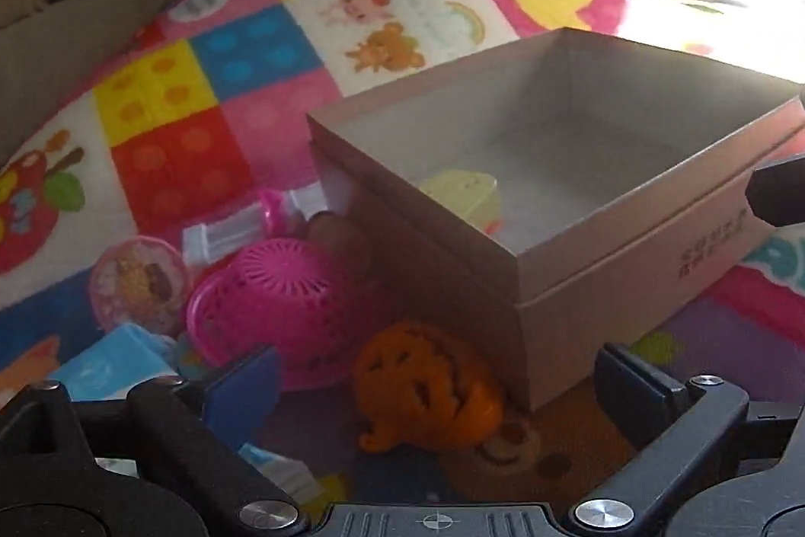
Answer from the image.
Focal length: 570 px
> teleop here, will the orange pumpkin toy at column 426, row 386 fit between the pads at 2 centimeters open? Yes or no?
No.
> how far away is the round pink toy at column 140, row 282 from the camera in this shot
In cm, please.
Looks like 25.4 centimeters.
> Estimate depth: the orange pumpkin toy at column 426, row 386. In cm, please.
It's 18.5 centimeters away.
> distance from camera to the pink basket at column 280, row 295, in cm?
Somewhere near 20.7 centimeters.
